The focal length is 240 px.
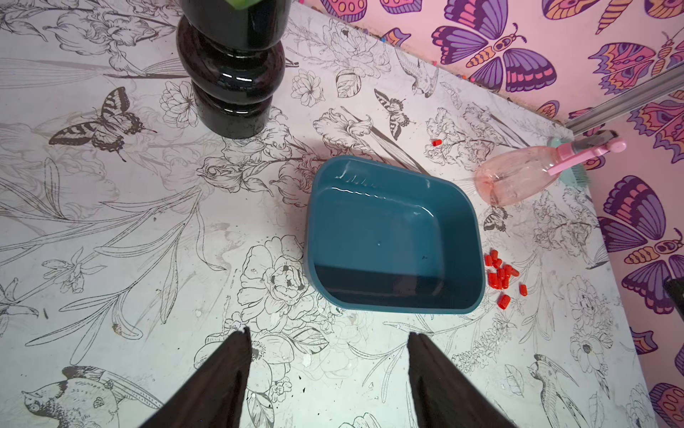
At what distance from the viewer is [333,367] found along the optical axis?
28.4 cm

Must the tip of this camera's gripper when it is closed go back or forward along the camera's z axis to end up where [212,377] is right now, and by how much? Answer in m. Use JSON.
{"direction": "back", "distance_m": 0.026}

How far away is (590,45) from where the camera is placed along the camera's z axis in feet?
1.597

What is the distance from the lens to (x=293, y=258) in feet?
0.992

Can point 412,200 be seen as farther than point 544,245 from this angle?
No

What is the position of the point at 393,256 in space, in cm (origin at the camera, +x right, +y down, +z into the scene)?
(9.2, 6.4, 35.0)

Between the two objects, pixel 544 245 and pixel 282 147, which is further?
pixel 544 245

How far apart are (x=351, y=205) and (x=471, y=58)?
44.2 centimetres

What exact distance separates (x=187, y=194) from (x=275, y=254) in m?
0.121

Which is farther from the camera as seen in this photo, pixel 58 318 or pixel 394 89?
pixel 394 89

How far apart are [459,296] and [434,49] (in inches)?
18.25

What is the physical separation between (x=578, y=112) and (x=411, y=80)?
0.534 meters

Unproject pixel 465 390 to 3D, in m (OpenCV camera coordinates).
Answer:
(0.038, 0.047, 0.066)

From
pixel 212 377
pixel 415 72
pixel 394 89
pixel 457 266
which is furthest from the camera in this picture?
pixel 415 72

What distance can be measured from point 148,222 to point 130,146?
8.8 cm

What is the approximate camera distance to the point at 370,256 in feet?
1.105

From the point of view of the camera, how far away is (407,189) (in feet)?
1.172

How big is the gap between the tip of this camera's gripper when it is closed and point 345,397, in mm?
241

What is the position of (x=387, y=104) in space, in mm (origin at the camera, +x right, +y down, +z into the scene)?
(105, -180, 437)

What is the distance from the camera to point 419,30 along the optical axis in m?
0.471

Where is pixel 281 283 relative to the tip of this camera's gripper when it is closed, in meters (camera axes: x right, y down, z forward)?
(-0.059, 0.032, 0.194)

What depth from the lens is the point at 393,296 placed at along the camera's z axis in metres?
0.331

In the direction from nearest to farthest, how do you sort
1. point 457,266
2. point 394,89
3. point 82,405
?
point 82,405 < point 457,266 < point 394,89

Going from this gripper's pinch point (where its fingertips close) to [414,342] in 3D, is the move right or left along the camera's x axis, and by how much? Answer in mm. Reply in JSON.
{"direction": "right", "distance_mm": 35}

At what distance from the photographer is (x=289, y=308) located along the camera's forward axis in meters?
0.285

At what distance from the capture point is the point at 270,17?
0.193 m

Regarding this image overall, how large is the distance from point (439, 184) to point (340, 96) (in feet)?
0.691
